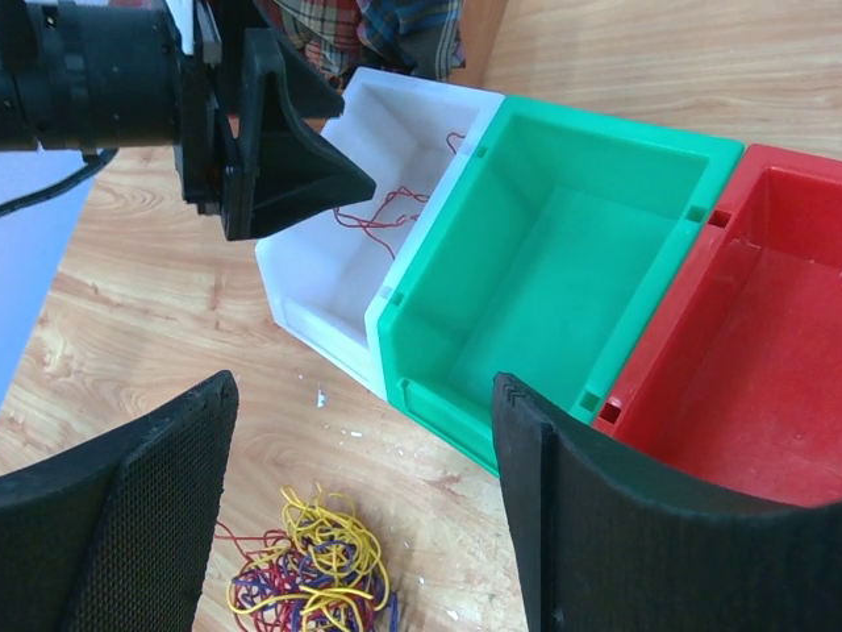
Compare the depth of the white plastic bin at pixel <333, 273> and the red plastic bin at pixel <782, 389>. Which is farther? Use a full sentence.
Ranking the white plastic bin at pixel <333, 273> and the red plastic bin at pixel <782, 389> by depth, the farther comes out as the white plastic bin.

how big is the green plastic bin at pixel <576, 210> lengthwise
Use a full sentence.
At its longest, the green plastic bin at pixel <576, 210> measures roughly 18.2 centimeters.

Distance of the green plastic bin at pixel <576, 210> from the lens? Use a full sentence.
In this image, the depth of the green plastic bin at pixel <576, 210> is roughly 34.2 centimeters.

